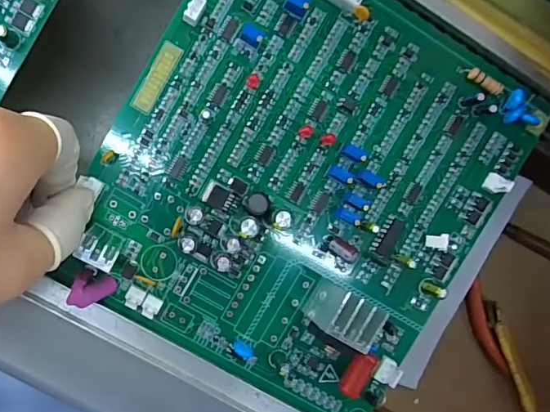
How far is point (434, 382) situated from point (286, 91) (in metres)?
0.255

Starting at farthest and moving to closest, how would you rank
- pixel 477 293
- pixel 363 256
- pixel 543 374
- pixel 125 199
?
pixel 543 374 → pixel 477 293 → pixel 363 256 → pixel 125 199

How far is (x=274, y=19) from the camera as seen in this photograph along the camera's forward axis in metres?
0.225

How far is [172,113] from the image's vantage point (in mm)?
218

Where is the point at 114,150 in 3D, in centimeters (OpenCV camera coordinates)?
(-7.4, -2.5, 21.2)

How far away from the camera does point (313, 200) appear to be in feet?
0.768

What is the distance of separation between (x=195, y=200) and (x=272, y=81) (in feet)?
0.217

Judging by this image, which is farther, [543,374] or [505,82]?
[543,374]

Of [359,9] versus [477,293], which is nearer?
[359,9]

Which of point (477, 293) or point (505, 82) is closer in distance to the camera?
point (505, 82)

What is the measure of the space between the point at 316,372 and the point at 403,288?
0.060 m

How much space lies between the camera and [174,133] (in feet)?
0.717

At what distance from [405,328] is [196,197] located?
123 millimetres

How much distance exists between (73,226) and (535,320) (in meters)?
0.383

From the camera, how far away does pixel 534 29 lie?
236mm

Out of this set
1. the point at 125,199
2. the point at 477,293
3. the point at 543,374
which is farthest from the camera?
the point at 543,374

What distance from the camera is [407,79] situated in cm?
24.0

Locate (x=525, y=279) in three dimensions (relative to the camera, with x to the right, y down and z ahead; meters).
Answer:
(0.202, 0.061, 0.416)

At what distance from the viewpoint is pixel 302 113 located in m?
0.230

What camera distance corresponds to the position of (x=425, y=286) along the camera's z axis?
0.801 ft

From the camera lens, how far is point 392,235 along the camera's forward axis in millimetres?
240

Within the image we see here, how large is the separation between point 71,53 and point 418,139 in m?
0.223

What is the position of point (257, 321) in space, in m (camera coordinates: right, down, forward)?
(-0.009, 0.057, 0.231)
